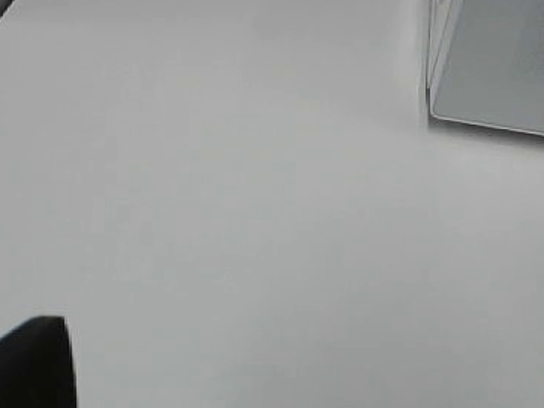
Find the distance between the spot at (x=56, y=39) and the camera. I need it in mm. Roughly is fine.
around 582 mm
Find the distance between the spot at (x=309, y=285) and the camera. I need it in mm. Roughly is fine.
around 441 mm
Find the distance between the spot at (x=415, y=56) and the camera. I need it in mm. Roughly is fine.
around 584 mm
Find the distance between the spot at (x=475, y=53) and the camera. I need it in mm. Roughly is fine.
around 465 mm
Find the distance between the spot at (x=254, y=218) and the camera. I need it in mm. Roughly is fine.
around 473 mm
Find the distance between the spot at (x=80, y=255) and the camera. I need it in mm. Roughly is fine.
around 451 mm
What is the distance between the camera and the spot at (x=360, y=209) in mm? Roughly is fine.
around 480 mm
